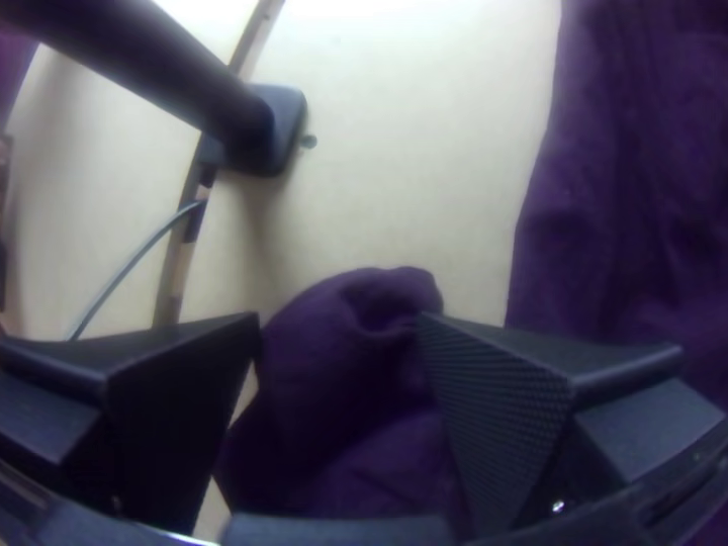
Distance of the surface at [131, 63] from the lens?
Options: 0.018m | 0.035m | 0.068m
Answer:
0.068m
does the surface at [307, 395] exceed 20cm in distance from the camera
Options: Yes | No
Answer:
No
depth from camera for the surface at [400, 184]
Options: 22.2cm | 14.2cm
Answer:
14.2cm
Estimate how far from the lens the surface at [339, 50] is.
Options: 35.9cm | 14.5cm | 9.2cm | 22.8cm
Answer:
14.5cm
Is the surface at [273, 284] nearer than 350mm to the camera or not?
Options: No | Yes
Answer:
Yes
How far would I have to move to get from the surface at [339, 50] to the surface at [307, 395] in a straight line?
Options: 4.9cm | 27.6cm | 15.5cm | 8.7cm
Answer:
15.5cm
